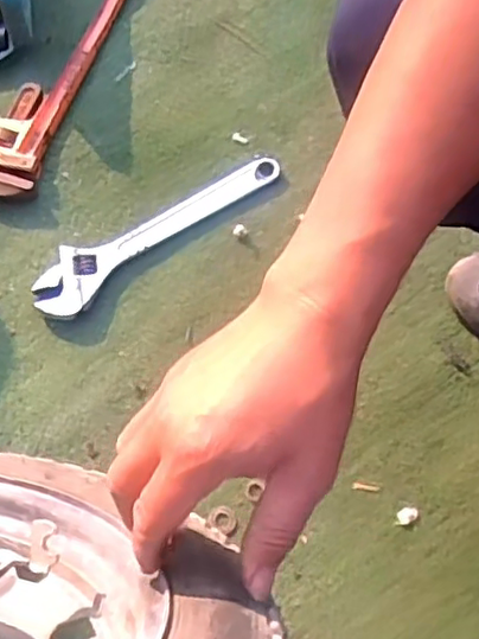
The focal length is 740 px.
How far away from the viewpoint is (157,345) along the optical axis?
28.86 inches

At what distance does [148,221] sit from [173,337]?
0.418 ft

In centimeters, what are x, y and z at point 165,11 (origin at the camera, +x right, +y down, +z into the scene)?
(-9.0, -37.4, 87.9)

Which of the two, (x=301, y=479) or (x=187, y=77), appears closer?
(x=301, y=479)

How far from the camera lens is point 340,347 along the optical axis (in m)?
0.355

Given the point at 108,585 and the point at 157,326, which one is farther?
the point at 157,326

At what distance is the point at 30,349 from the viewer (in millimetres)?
735

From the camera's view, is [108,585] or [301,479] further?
[108,585]

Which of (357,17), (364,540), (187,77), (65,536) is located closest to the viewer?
(357,17)

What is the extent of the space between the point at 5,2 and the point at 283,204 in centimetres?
39.0

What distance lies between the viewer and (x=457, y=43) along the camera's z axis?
33.6cm

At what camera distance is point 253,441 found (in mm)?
351

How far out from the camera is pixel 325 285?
356mm

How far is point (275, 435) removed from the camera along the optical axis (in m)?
0.353

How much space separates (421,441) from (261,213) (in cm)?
27.4

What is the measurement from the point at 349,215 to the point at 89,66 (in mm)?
591

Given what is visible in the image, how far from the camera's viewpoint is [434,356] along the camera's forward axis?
72.2 cm

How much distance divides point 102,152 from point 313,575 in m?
0.480

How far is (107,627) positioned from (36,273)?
0.437 metres

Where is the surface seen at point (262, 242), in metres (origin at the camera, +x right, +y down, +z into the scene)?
(0.023, -0.080, 0.763)

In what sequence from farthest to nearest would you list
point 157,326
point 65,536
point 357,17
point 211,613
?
1. point 157,326
2. point 65,536
3. point 357,17
4. point 211,613

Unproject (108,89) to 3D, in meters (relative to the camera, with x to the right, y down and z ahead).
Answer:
(-0.152, -0.267, 0.836)

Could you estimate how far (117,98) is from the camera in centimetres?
82.6
